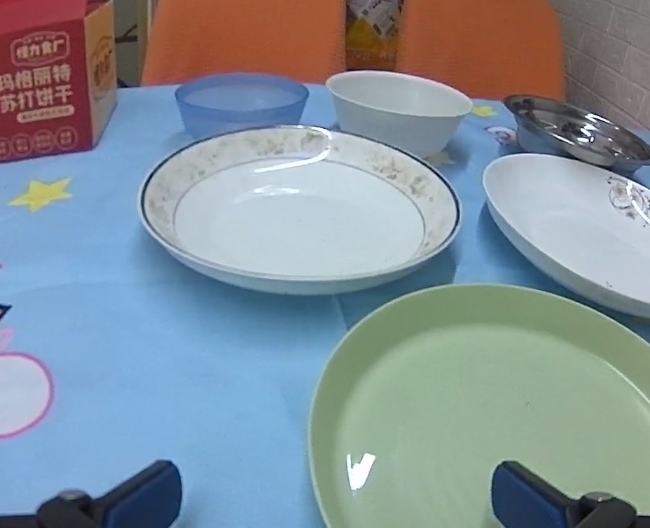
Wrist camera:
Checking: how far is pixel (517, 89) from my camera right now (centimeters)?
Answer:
97.3 cm
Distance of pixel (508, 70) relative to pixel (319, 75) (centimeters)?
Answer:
38.4 cm
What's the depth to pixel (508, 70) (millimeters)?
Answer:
961 mm
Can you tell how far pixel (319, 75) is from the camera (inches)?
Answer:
34.8 in
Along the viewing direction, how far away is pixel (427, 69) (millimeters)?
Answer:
942 mm
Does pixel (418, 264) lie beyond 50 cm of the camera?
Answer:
No
